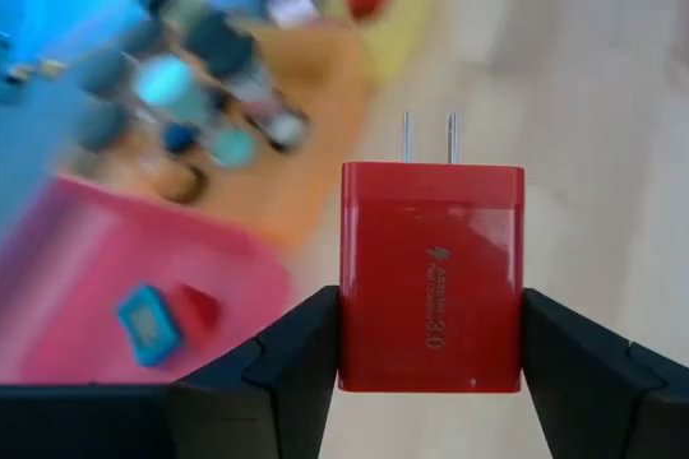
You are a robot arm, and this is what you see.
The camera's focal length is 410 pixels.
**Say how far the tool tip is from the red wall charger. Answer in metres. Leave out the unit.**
0.015

